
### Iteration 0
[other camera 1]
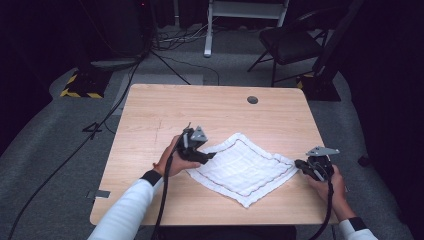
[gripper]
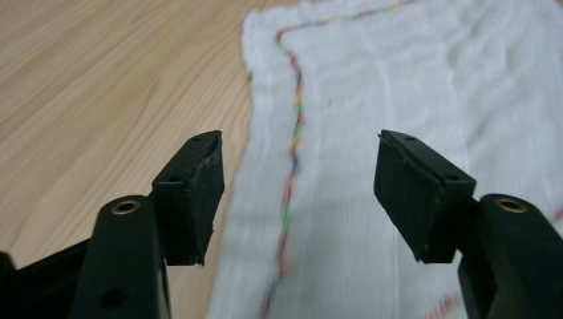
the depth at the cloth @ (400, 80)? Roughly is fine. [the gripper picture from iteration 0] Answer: The camera is 20 centimetres from the cloth @ (400, 80).

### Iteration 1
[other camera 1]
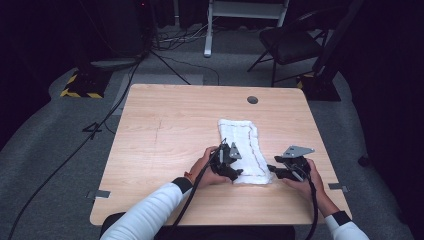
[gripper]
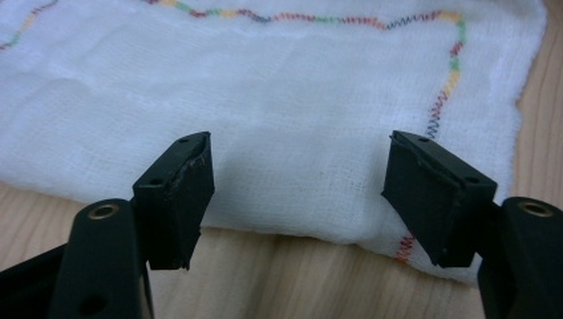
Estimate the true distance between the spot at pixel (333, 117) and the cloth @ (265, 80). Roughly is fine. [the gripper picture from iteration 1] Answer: Estimated: 3 centimetres.
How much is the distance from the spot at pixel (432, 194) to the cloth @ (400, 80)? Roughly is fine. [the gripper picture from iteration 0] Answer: Looks like 15 centimetres.
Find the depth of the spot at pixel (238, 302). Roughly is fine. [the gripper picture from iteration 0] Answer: Close to 14 centimetres.
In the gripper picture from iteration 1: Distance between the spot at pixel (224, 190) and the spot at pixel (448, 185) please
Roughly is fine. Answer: Approximately 7 centimetres.
